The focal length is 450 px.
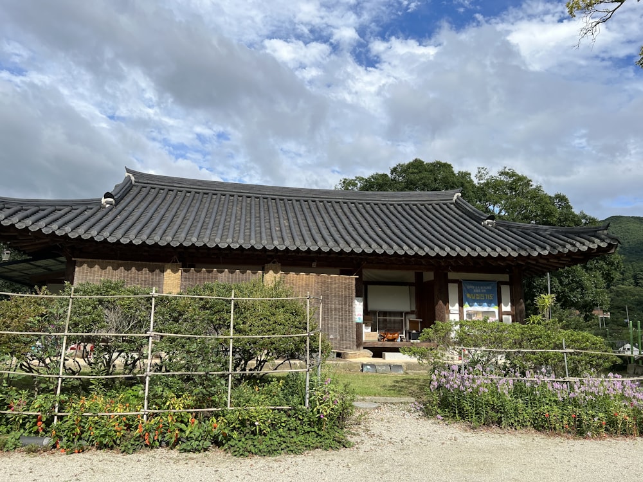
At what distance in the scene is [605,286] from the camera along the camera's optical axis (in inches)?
1051

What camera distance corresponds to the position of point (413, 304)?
1391 cm

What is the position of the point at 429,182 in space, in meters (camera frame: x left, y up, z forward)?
(-6.56, 3.52, 27.14)

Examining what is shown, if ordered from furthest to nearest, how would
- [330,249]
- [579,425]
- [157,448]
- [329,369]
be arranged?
[330,249]
[329,369]
[579,425]
[157,448]

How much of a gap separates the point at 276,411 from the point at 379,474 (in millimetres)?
1383

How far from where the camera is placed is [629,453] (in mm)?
5133

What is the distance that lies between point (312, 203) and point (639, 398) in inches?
410

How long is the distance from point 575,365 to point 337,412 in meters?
3.88

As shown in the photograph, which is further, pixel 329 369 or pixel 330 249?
pixel 330 249

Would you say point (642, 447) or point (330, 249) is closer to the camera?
point (642, 447)

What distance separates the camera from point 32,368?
214 inches

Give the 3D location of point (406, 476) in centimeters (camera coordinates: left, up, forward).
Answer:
(-83, -229, 435)

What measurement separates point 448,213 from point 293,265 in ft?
20.0

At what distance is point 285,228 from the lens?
11.9 metres

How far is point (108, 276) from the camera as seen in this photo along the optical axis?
32.9 ft

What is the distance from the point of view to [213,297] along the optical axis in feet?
17.9

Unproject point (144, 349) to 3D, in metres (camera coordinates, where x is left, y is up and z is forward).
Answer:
(2.18, -1.34, 5.51)

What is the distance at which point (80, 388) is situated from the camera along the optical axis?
219 inches

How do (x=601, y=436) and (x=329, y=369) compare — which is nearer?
(x=601, y=436)

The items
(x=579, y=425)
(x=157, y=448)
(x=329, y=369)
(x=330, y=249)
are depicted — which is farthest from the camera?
(x=330, y=249)

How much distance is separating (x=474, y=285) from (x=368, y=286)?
10.6ft

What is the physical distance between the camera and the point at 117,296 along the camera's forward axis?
17.2 feet

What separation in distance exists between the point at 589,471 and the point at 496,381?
1790 millimetres
